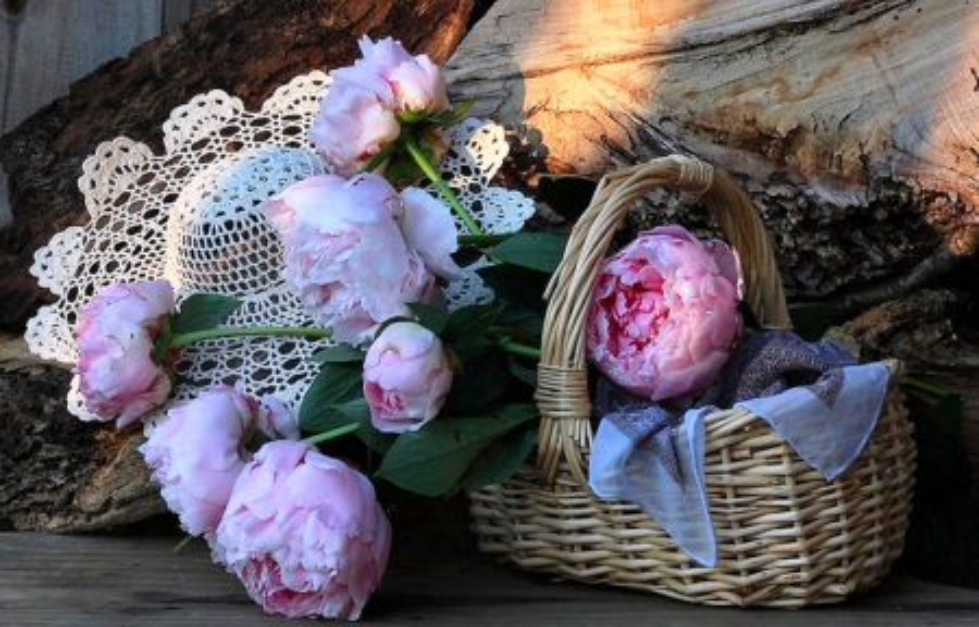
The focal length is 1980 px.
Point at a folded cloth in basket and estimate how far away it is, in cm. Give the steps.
Pixel: (753, 384)
Edges: (590, 486), (884, 369)
Size in the image = √((884 - 590)² + (486 - 369)²) = 316 px
Actual size ≈ 21.4 cm
Distance from the camera = focal length · actual size / size in the image = 1980 · 21.4 / 316 = 134.1 cm
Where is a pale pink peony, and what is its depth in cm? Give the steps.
Pixel: (305, 534)
Edges: (253, 460), (360, 615)
Size in the image = √((360 - 253)² + (615 - 460)²) = 188 px
Actual size ≈ 12.6 cm
Distance from the camera = focal length · actual size / size in the image = 1980 · 12.6 / 188 = 132.7 cm
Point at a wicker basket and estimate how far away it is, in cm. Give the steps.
Pixel: (740, 453)
Edges: (549, 292), (832, 601)
Size in the image = √((832 - 549)² + (601 - 292)²) = 419 px
Actual size ≈ 29.2 cm
Distance from the camera = focal length · actual size / size in the image = 1980 · 29.2 / 419 = 138.0 cm
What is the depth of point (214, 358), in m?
1.617
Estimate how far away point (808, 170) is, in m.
1.615
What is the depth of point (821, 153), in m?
1.608
